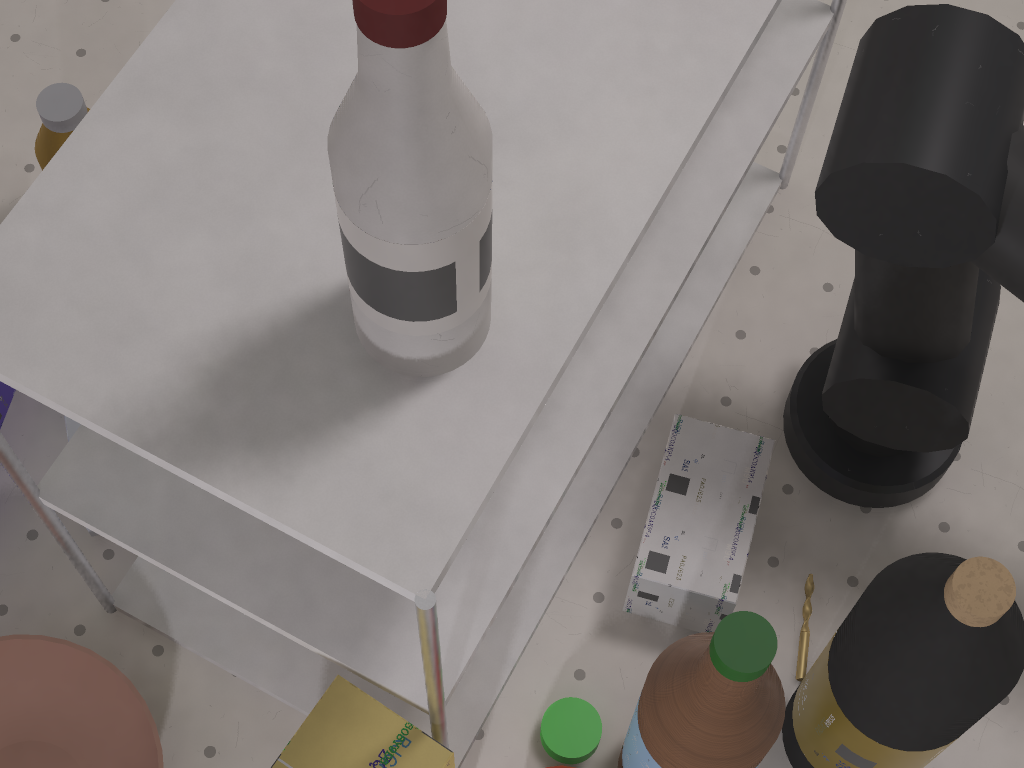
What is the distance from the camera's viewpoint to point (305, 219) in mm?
740

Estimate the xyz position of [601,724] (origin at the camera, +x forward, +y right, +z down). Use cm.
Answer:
(103.7, 5.7, 21.5)

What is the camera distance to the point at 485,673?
105.7cm

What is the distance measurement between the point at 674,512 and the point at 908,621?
246mm

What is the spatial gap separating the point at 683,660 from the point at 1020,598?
351 mm

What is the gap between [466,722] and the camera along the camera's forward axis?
104.4 cm

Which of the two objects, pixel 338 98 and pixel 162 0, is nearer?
pixel 338 98

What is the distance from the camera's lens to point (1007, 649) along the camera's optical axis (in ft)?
2.66

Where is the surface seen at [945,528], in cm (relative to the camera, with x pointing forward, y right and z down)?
(111.6, 29.5, 9.8)

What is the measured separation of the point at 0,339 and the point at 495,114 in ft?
0.80

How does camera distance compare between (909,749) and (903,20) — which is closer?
(903,20)

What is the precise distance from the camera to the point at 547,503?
0.90 meters

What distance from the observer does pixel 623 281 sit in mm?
954

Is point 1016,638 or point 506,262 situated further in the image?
point 1016,638

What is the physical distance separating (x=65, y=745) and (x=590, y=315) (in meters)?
0.52

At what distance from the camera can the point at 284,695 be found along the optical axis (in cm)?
104.9

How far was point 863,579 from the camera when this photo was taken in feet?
3.61
